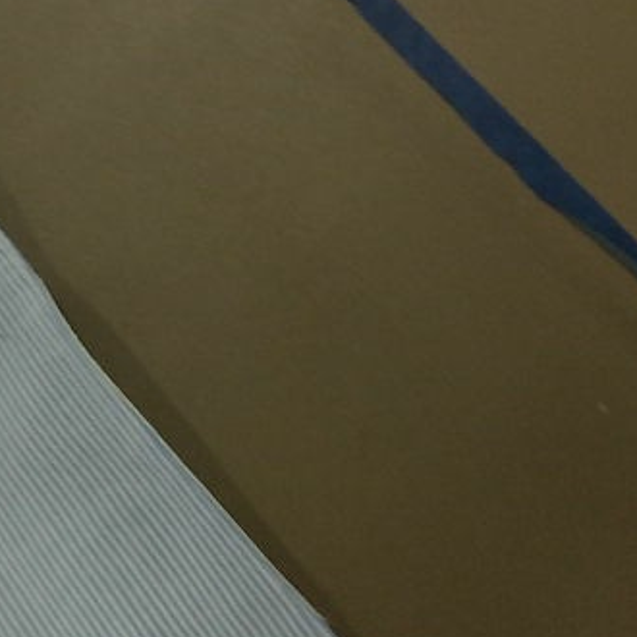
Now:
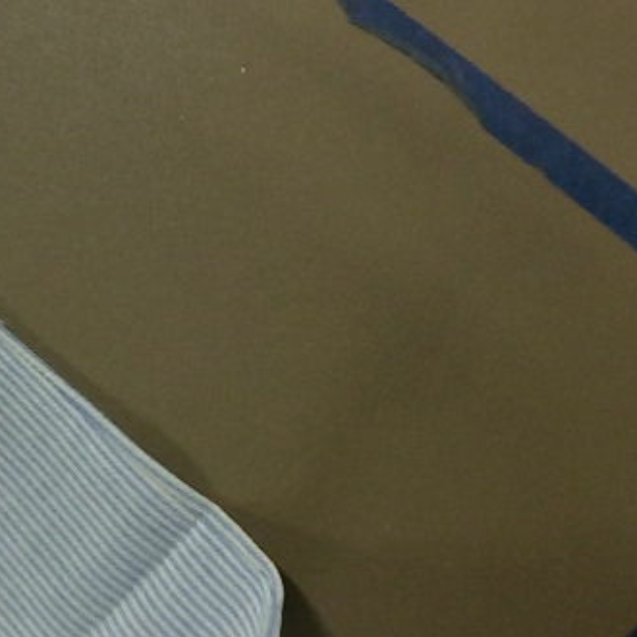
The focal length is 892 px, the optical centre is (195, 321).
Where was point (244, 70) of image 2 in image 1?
[615, 418]
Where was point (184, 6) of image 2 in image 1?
[557, 341]
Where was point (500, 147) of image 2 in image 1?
out of view
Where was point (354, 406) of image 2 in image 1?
out of view
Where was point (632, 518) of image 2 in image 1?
out of view
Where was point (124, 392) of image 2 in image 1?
out of view
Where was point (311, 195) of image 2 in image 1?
out of view
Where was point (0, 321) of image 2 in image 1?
[332, 614]
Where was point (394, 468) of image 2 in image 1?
out of view
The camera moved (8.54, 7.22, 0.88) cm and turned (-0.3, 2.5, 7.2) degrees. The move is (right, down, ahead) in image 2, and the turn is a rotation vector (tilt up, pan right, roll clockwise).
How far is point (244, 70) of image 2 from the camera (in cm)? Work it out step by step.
Match in image 1: (615, 418)
Lens distortion: small
With the camera's turn undone = (615, 418) rotated by (0.3, -2.5, -7.2) degrees = (577, 362)
Shift in x = 577 - 244 = 333 px
Pixels from centre = 577 - 195 = 382 px
Depth = (focal length × move right - pixels from centre × move ahead) / shift = (892 × 8.54 - 382 × 0.88) / 333 = (7617.68 - 336.16) / 333 = 7281.52 / 333 = 21.9 cm
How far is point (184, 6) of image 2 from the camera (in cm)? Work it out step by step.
Match in image 1: (557, 341)
Lens distortion: small
With the camera's turn undone = (557, 341) rotated by (0.3, -2.5, -7.2) degrees = (512, 294)
Shift in x = 512 - 184 = 328 px
Pixels from centre = 512 - 195 = 317 px
Depth = (focal length × move right - pixels from centre × move ahead) / shift = (892 × 8.54 - 317 × 0.88) / 328 = (7617.68 - 278.96) / 328 = 7338.72 / 328 = 22.4 cm
